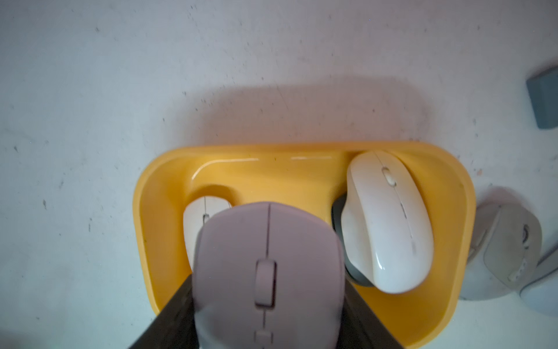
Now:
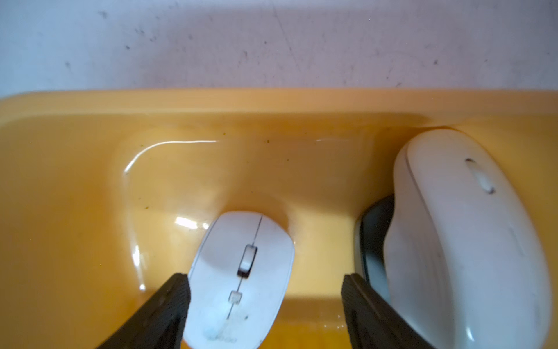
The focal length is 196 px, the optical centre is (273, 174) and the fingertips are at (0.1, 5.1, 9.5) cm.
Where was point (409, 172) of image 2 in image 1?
[352, 175]
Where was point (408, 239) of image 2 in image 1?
[352, 213]
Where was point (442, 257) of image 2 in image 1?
[364, 220]
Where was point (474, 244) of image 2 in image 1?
[380, 212]
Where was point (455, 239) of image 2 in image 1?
[371, 210]
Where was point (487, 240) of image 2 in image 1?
[388, 210]
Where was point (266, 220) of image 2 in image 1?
[275, 202]
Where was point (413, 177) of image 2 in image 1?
[353, 178]
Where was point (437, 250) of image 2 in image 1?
[362, 216]
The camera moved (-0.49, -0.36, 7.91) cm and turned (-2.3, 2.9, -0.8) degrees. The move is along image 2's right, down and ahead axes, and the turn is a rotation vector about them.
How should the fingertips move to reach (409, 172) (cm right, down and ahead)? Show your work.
Match in image 1: (352, 175)
Lens distortion: small
With the camera's turn undone = (352, 175) rotated by (2.3, -2.9, 0.8) degrees = (341, 168)
Parallax in x = 341 - 409 = -68 px
Pixels from centre = 341 - 273 = 68 px
Depth = (focal length · move right - pixels from centre · move ahead) / parallax = (196 · (-0.49) - 68 · 7.91) / (-68) = (-96.04 - 537.88) / (-68) = -633.92 / (-68) = 9.3 cm
Right of the camera = (x - centre x) · depth / focal length = (409 - 273) · 9.3 / 196 = 6.5 cm
Down from the camera = (y - centre y) · depth / focal length = (172 - 174) · 9.3 / 196 = -0.1 cm
From the fingertips = (right, down, depth) - fingertips = (6.5, -0.1, 9.3) - (0.1, 5.1, 9.5) = (6.4, -5.2, -0.2) cm
Between the fingers? no
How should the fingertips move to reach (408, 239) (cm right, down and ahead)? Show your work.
Match in image 1: (352, 213)
Lens distortion: small
With the camera's turn undone = (352, 213) rotated by (2.3, -2.9, 0.8) degrees = (340, 205)
Parallax in x = 340 - 408 = -68 px
Pixels from centre = 340 - 273 = 67 px
Depth = (focal length · move right - pixels from centre · move ahead) / parallax = (196 · (-0.49) - 67 · 7.91) / (-68) = (-96.04 - 529.97) / (-68) = -626.01 / (-68) = 9.2 cm
Right of the camera ≈ 6.4 cm
Down from the camera ≈ 2.9 cm
From the fingertips = (right, down, depth) - fingertips = (6.4, 2.9, 9.2) - (0.1, 5.1, 9.5) = (6.3, -2.2, -0.3) cm
Between the fingers? no
